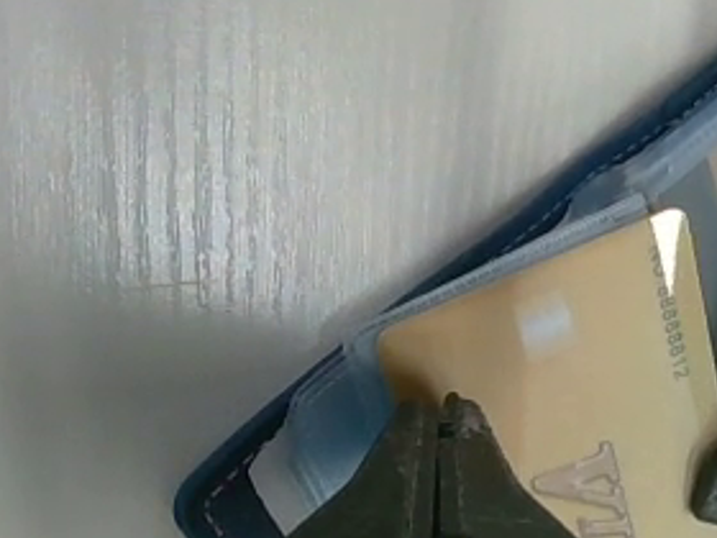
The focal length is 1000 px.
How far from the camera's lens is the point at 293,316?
0.467 ft

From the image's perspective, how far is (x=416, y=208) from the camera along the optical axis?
0.149 metres

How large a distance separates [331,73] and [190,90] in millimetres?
20

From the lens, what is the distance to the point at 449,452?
11.9 cm

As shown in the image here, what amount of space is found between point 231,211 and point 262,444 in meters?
0.034

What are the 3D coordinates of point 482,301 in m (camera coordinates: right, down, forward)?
(0.019, 0.005, 0.150)

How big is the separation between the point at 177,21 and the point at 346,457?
0.066 metres

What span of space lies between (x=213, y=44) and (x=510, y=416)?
0.072m

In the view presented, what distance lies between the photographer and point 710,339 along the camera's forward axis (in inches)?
6.95

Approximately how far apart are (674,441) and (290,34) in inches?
3.75

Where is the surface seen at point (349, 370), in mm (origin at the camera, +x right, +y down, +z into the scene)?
(-1, 15, 147)

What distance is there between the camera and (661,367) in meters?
0.164

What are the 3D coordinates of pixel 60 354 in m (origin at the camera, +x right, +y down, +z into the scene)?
(-0.037, 0.011, 0.127)

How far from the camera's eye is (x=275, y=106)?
135mm

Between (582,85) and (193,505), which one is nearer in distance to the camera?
(193,505)

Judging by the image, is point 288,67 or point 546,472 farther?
point 546,472

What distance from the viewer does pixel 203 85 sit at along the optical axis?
129 mm

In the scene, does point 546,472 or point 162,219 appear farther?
point 546,472

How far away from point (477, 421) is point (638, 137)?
2.51 inches

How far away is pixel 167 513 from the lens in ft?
0.454

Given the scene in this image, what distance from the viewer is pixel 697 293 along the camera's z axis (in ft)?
0.537
